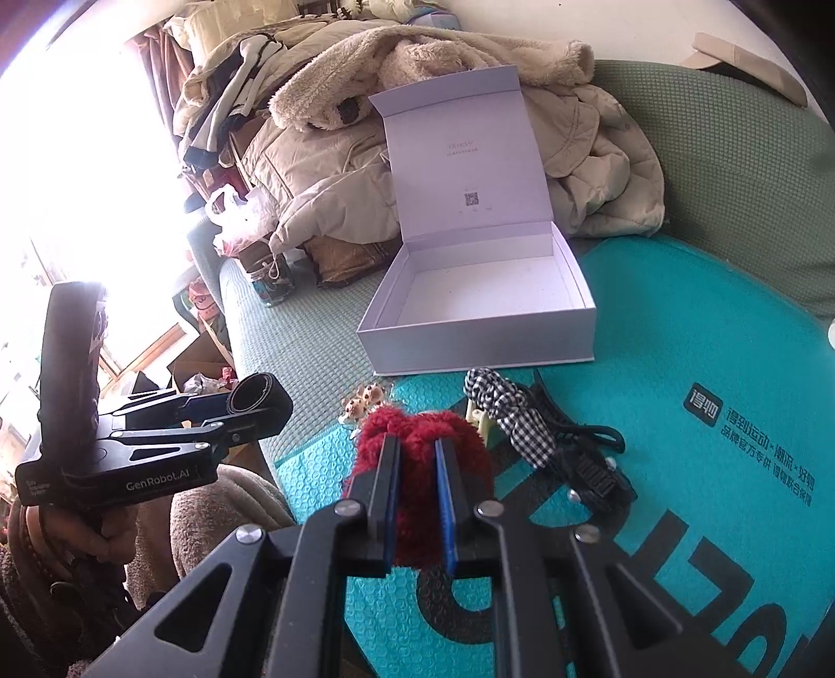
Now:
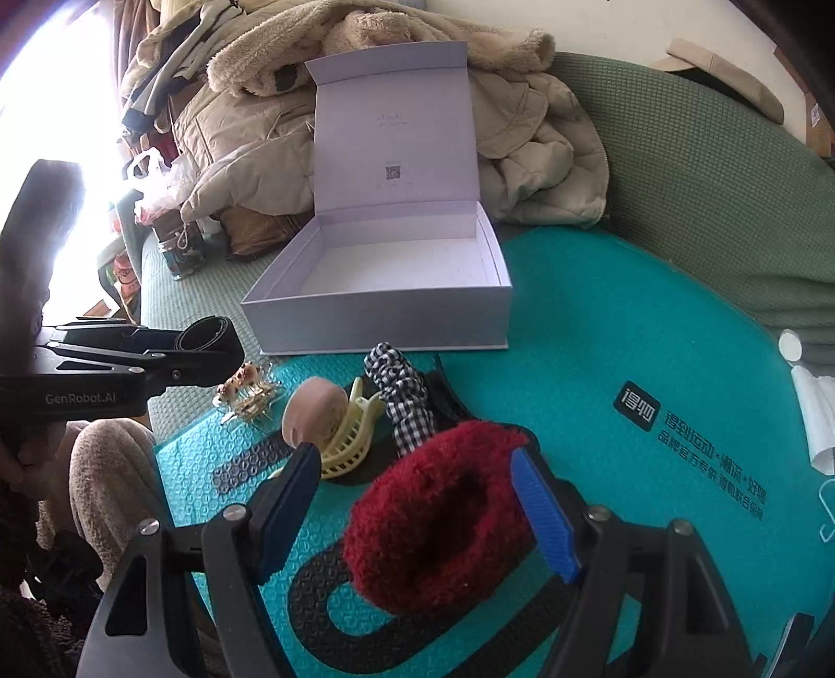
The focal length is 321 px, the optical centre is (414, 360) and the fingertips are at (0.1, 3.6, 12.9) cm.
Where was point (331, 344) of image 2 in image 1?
[439, 364]
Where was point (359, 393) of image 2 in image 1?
[473, 408]
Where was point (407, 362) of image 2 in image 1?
[507, 381]
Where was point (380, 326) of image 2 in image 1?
[482, 347]
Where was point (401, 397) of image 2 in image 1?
[505, 412]
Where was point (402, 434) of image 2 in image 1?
[517, 441]
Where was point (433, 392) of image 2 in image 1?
[537, 402]
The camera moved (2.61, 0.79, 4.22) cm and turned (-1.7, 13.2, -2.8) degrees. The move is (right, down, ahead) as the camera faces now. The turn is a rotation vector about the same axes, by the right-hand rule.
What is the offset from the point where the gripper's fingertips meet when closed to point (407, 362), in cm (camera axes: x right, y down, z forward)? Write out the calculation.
Same point in image 1: (507, 381)
Lens distortion: too large to triangulate
Depth ≈ 21.8 cm
Right of the camera = (x - centre x) × depth / focal length = (407 - 414) × 21.8 / 321 = -0.5 cm
Down from the camera = (y - centre y) × depth / focal length = (362 - 360) × 21.8 / 321 = 0.1 cm
From the fingertips = (right, down, depth) - fingertips = (-0.5, 0.1, 21.8) - (0.1, 3.6, 12.9) = (-0.6, -3.5, 8.9) cm
Would the fingertips close on that exact spot? no
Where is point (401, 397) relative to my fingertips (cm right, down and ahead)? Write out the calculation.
Same point in image 1: (505, 412)
Lens distortion: too large to triangulate
Depth ≈ 19.8 cm
Right of the camera = (x - centre x) × depth / focal length = (401 - 414) × 19.8 / 321 = -0.8 cm
Down from the camera = (y - centre y) × depth / focal length = (397 - 360) × 19.8 / 321 = 2.3 cm
From the fingertips = (right, down, depth) - fingertips = (-0.8, 2.3, 19.8) - (0.1, 3.6, 12.9) = (-0.9, -1.3, 6.9) cm
Would the fingertips close on that exact spot? no
